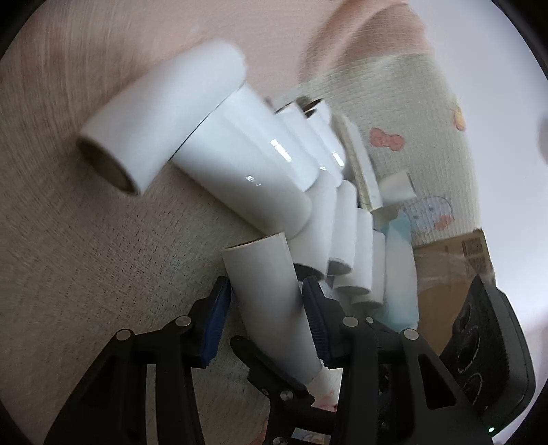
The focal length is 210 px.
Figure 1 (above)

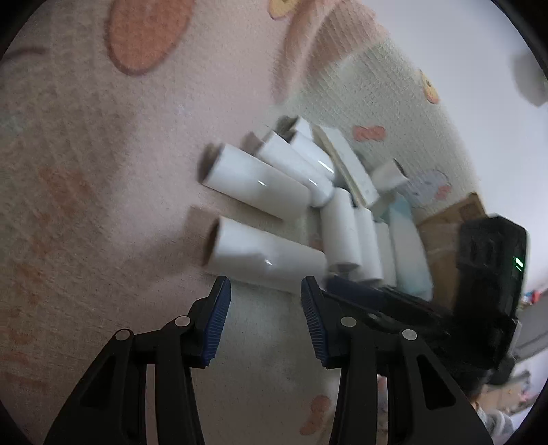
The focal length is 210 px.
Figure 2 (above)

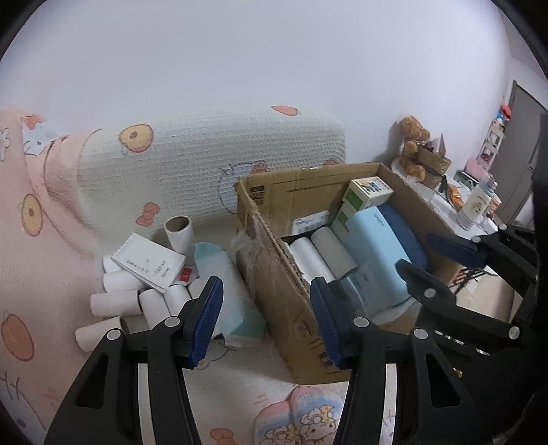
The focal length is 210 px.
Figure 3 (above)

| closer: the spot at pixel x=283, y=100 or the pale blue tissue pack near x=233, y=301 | The pale blue tissue pack near x=233, y=301. |
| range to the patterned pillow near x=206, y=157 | 31.3 centimeters. |
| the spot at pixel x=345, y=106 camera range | 49.6 centimeters. |
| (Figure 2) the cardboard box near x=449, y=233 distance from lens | 22.8 centimeters. |
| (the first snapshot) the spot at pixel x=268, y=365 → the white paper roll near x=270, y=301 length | 3.9 centimeters. |
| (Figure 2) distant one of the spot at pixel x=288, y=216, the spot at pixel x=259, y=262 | The spot at pixel x=288, y=216. |
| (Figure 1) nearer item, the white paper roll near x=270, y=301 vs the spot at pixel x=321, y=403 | The white paper roll near x=270, y=301. |
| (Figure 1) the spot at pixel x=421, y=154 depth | 25.7 centimeters. |
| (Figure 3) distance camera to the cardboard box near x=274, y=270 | 19.7 centimeters. |
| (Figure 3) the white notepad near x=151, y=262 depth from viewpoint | 31.1 centimeters. |
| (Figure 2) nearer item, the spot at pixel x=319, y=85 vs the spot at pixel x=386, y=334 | The spot at pixel x=386, y=334. |
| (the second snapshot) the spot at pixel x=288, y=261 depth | 16.0 centimeters. |
